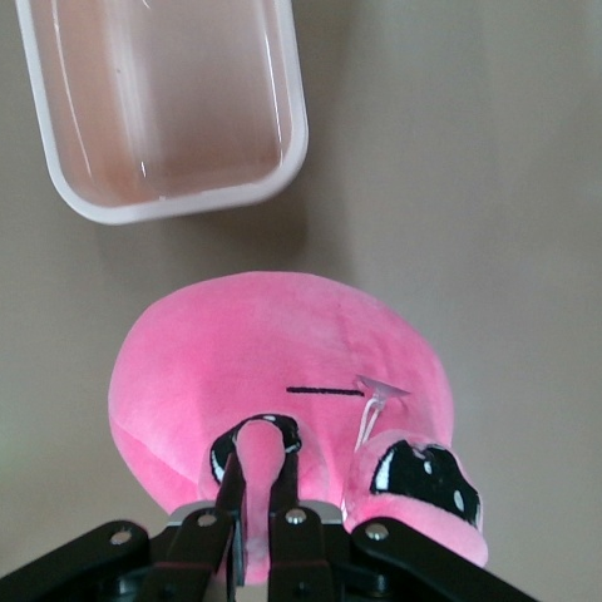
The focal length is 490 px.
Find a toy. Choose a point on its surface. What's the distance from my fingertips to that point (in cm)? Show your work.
Where the fingertips would meet: at (263, 479), depth ≈ 16.4 cm
Toy: at (257, 364), depth ≈ 21.7 cm
Forward = object depth − fingertip depth = 21.7 − 16.4 = 5.3 cm
Right of the fingertips ≈ -0.6 cm
Down from the fingertips ≈ -3.2 cm
Distance = √(forward² + right² + down²) = √(5.3² + (-0.6)² + (-3.2)²) = 6.2 cm
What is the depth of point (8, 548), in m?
0.636
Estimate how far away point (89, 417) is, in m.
0.606
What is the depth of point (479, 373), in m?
0.559
